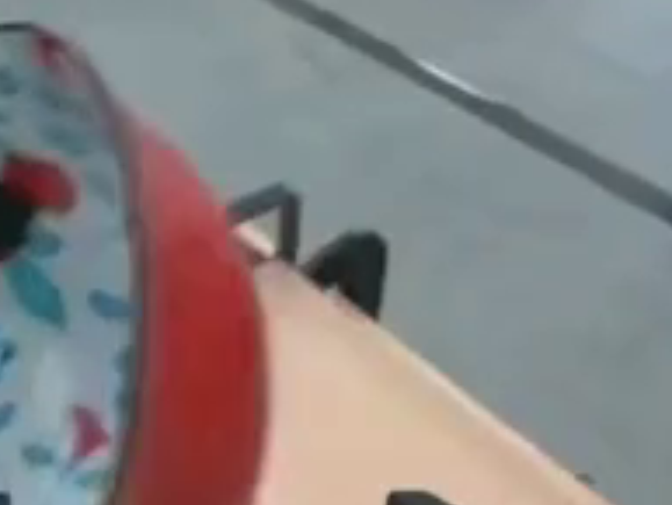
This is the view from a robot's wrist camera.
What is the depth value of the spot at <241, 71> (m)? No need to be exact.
2.52 meters
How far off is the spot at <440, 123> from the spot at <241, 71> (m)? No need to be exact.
0.45 meters
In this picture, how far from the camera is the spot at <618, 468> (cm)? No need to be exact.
171 centimeters
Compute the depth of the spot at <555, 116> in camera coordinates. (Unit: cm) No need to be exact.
244 centimeters
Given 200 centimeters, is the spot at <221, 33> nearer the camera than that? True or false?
false
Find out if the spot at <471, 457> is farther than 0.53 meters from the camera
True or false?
false
